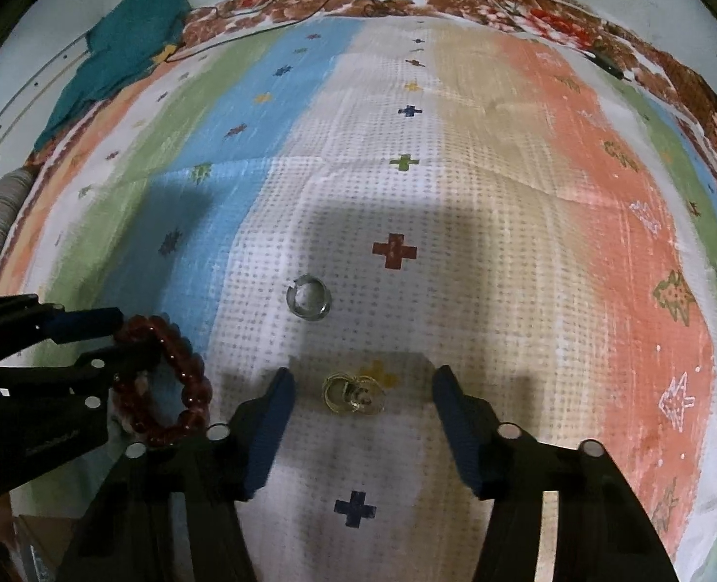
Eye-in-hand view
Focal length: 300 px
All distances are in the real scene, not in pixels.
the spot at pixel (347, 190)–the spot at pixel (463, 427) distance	13 cm
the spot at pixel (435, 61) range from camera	24 cm
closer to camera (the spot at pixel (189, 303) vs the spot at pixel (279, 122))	the spot at pixel (189, 303)
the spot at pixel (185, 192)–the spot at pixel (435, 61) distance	27 cm
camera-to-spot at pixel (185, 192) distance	18 cm
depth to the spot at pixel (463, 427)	8 cm
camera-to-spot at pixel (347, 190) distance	16 cm
